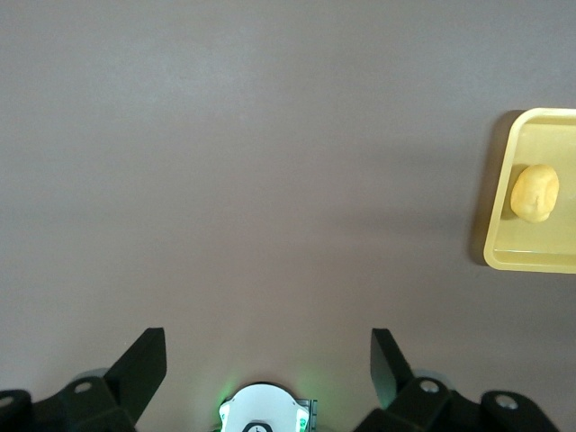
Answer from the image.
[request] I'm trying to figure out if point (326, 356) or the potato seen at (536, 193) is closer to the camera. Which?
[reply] The potato seen at (536, 193).
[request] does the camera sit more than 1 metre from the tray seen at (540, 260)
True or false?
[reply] False.
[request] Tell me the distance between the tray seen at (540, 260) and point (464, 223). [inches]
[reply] Approximately 6 inches.
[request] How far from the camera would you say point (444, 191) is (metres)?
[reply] Approximately 0.57 metres.
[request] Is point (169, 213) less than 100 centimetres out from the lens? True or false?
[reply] True.
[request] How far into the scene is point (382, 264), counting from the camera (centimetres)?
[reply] Approximately 61 centimetres.
